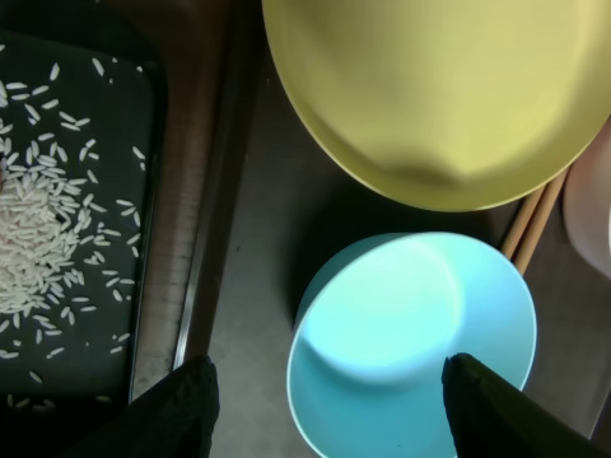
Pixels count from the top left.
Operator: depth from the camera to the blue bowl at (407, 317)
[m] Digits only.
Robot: 0.225
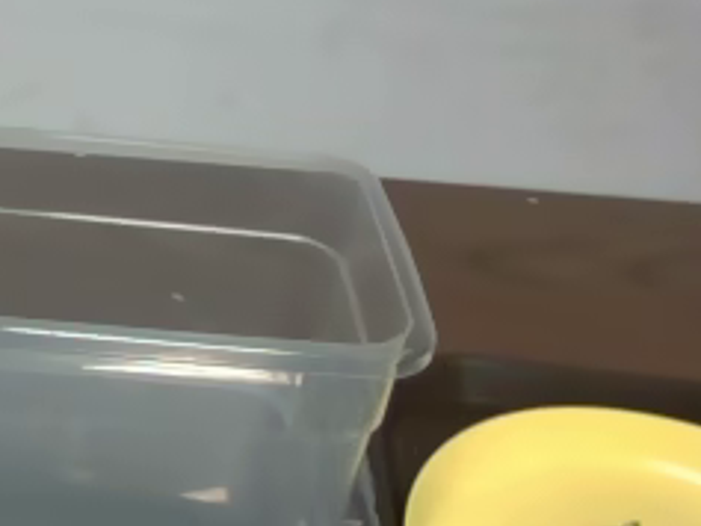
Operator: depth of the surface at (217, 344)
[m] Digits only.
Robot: 0.257
